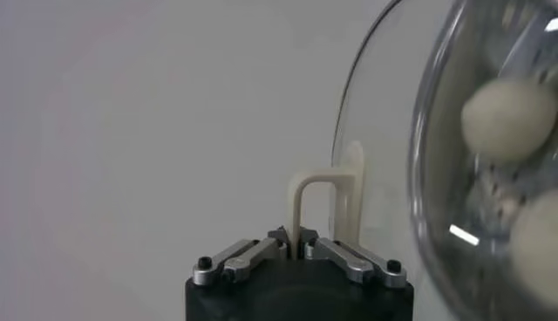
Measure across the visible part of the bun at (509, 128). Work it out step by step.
Actual span ≈ 7.1 cm
Edge pixels: (509, 78), (509, 161)
Span in pixels = 161 - 78 = 83 px
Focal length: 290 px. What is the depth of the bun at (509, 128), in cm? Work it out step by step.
Depth = focal length * actual span / span in pixels = 290 * 7.1 / 83 = 24.8 cm
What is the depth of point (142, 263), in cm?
62.0
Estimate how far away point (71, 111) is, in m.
0.519
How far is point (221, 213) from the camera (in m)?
0.587
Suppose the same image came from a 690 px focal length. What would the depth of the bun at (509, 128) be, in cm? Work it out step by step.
Depth = focal length * actual span / span in pixels = 690 * 7.1 / 83 = 59.0 cm
